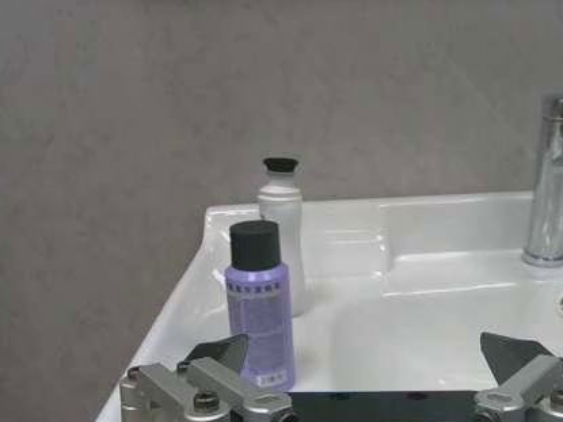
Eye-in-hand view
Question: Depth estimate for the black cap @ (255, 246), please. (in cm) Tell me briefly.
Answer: Close to 35.4 cm.

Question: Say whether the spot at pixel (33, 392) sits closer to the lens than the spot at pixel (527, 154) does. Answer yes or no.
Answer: no

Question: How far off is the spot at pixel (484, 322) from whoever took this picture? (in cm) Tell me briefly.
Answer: Roughly 53.6 cm from the viewpoint.

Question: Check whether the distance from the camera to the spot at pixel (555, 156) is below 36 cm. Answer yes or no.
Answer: no

